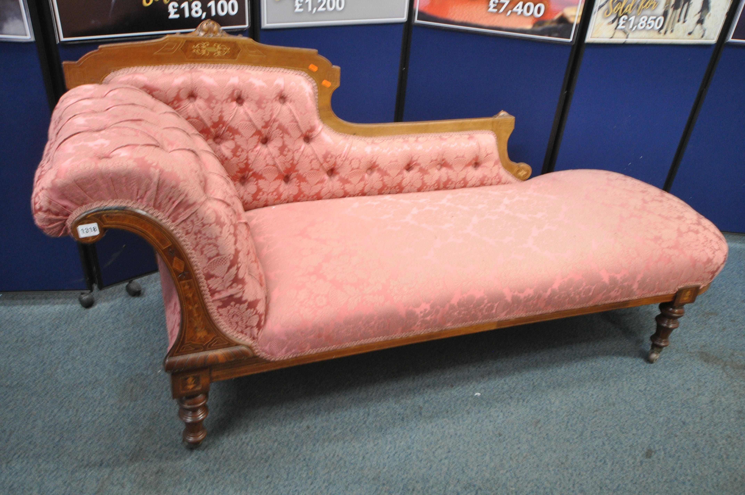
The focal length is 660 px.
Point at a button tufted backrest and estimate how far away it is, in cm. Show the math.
Pixel: (300, 138)
Edge pixels: (103, 82), (515, 180)
Apparent size = sqrt((515 - 103)^2 + (180 - 82)^2) = 423 px
Physical size: about 122.6 cm
Depth = focal length * physical size / apparent size = 660 * 122.6 / 423 = 191.3 cm
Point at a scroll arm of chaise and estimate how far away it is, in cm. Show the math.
Pixel: (154, 185)
Edge pixels: (58, 104), (264, 294)
Apparent size = sqrt((264 - 58)^2 + (294 - 104)^2) = 280 px
Physical size: about 57.5 cm
Depth = focal length * physical size / apparent size = 660 * 57.5 / 280 = 135.5 cm
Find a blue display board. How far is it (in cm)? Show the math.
Pixel: (487, 83)
Edge pixels: (410, 60), (557, 103)
Apparent size = sqrt((557 - 410)^2 + (103 - 60)^2) = 153 px
Physical size: about 56.1 cm
Depth = focal length * physical size / apparent size = 660 * 56.1 / 153 = 242.0 cm
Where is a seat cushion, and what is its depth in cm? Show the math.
Pixel: (472, 256)
Edge pixels: (267, 282), (714, 230)
Apparent size = sqrt((714 - 267)^2 + (282 - 230)^2) = 450 px
Physical size: about 119.0 cm
Depth = focal length * physical size / apparent size = 660 * 119.0 / 450 = 174.5 cm
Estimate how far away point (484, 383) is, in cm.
187.7
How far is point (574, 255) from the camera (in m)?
1.743
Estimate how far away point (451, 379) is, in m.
1.880
